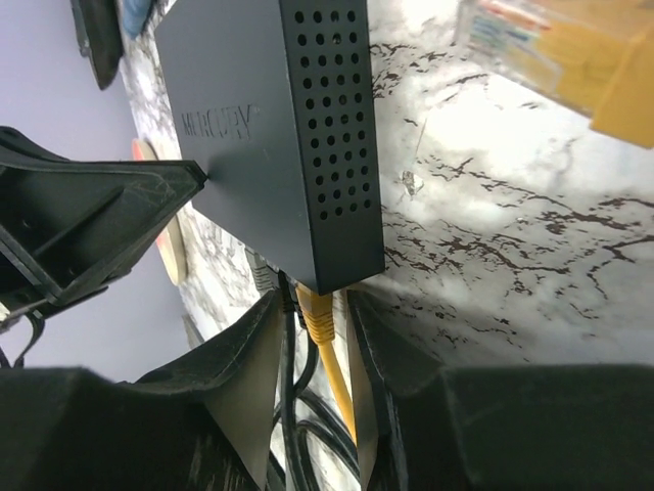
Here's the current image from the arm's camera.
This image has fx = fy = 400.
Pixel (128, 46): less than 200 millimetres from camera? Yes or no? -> no
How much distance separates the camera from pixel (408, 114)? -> 102 millimetres
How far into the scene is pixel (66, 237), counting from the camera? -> 187 millimetres
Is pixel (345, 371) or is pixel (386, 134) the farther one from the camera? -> pixel (345, 371)
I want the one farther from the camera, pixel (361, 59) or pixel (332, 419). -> pixel (332, 419)
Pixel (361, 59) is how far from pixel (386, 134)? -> 21 millimetres
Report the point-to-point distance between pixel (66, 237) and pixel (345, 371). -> 144 millimetres
